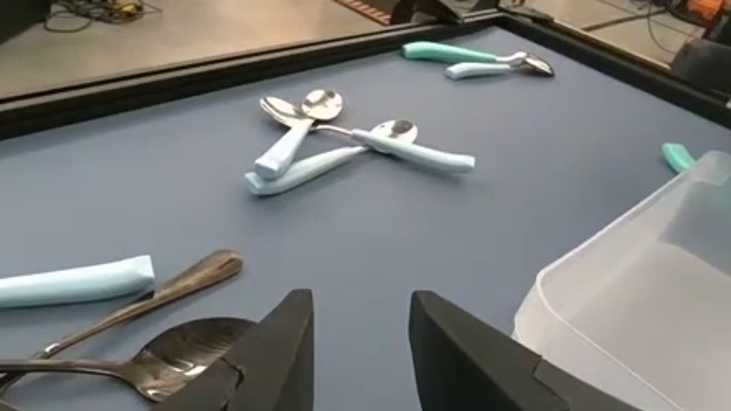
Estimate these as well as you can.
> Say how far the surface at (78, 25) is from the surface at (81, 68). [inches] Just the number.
17.8
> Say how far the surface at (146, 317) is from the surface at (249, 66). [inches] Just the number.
9.9
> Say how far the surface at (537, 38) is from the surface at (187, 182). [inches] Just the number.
22.6
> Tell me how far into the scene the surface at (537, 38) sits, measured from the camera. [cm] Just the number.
72.7
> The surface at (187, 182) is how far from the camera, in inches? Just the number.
11.9
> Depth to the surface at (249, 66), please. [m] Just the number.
0.417
